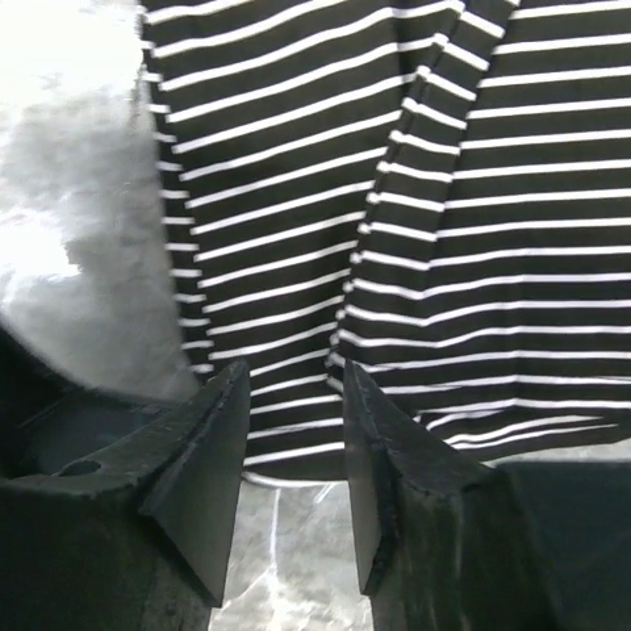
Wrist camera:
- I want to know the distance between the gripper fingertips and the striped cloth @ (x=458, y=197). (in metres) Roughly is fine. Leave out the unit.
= 0.09
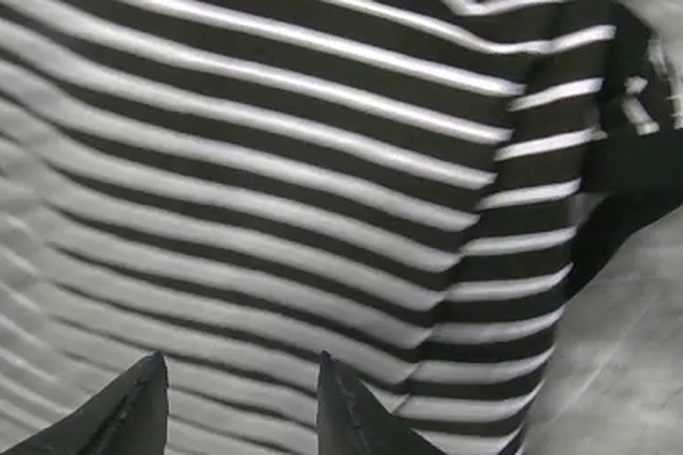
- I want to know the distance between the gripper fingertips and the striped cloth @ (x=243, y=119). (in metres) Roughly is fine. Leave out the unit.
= 0.07
